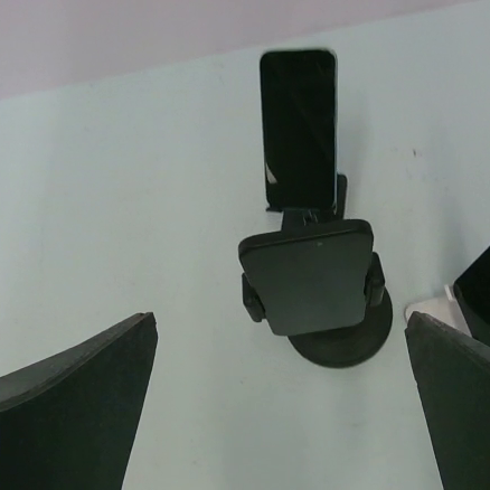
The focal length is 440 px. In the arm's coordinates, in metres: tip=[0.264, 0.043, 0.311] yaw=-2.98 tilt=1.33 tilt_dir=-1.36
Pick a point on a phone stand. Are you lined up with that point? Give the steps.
Phone stand: pixel (312, 279)
Where the gripper would land, going straight down: (353, 419)
Error right in the image ≈ -0.004 m
Error up in the image ≈ 0.058 m
Image right, in the arm's axes = (cos(yaw), sin(yaw)) = (cos(-2.98), sin(-2.98)) = (-0.987, -0.161)
Image up, in the arm's axes = (-sin(yaw), cos(yaw)) = (0.161, -0.987)
Move = error right × image right + error up × image up = -0.004 × (-0.987, -0.161) + 0.058 × (0.161, -0.987) = (0.013, -0.057) m
Goal = tip + move = (0.264, 0.043) + (0.013, -0.057) = (0.277, -0.014) m
Length of the move = √(0.013² + (-0.057)²) = 0.058 m
Lined up (within 0.02 m)? 0.058 ≥ 0.02, so no
